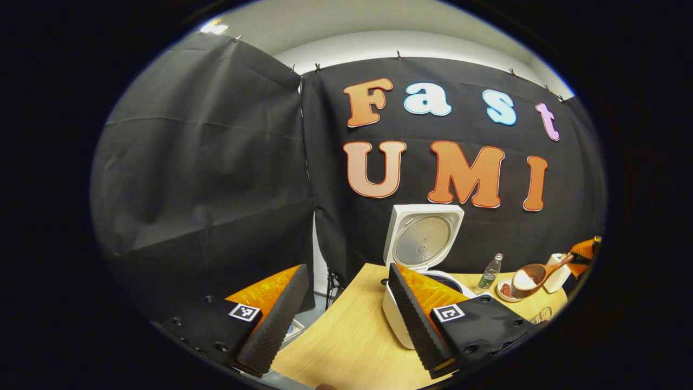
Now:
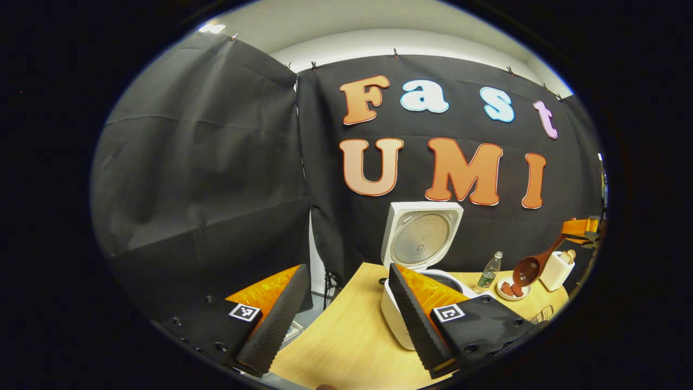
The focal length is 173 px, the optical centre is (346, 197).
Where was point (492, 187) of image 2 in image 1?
[494, 189]
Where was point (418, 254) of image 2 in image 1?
[420, 255]
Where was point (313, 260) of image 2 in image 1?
[316, 261]
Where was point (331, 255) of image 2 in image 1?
[334, 256]
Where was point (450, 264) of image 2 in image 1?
[452, 266]
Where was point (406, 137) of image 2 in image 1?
[409, 140]
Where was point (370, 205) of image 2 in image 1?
[373, 206]
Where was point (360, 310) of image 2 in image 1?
[361, 310]
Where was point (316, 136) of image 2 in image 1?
[320, 138]
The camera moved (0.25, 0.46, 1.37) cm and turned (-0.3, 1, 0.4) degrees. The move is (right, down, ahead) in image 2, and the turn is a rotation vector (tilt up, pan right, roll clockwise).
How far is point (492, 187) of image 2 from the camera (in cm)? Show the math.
Match in image 1: (494, 189)
Lens distortion: too large to triangulate
Depth by eye ≈ 55.2 cm
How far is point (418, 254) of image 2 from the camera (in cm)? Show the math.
Match in image 1: (420, 255)
Lens distortion: too large to triangulate
Depth by eye ≈ 41.0 cm
